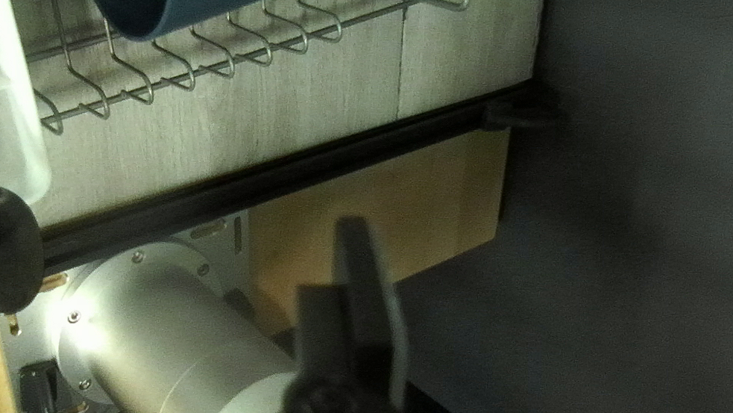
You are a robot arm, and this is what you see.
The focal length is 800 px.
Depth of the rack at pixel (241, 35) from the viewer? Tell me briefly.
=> The distance from the camera to the rack at pixel (241, 35) is 51.4 cm.
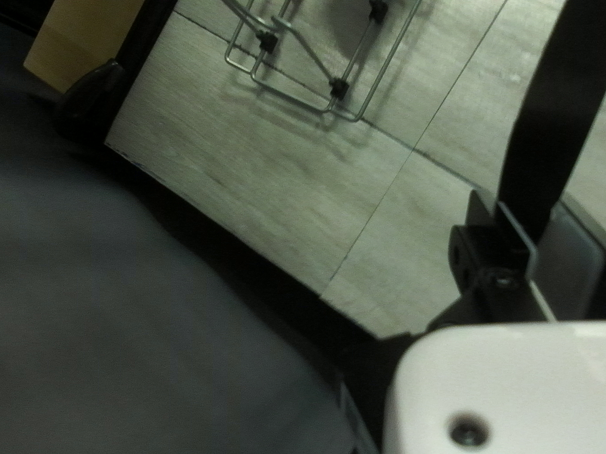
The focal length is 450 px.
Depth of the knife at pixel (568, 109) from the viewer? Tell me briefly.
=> The distance from the camera to the knife at pixel (568, 109) is 12.0 cm.
